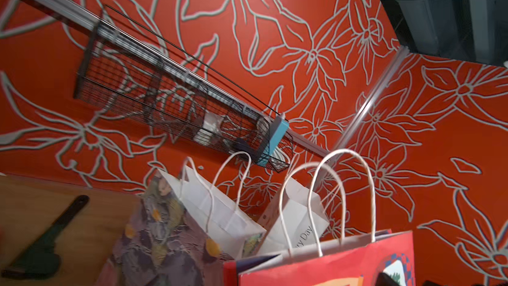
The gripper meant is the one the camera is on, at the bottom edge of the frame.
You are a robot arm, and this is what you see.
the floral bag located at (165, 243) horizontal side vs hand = left
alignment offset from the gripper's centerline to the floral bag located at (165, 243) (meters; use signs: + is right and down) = -0.170, 0.163
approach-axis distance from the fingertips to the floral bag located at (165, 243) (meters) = 0.179
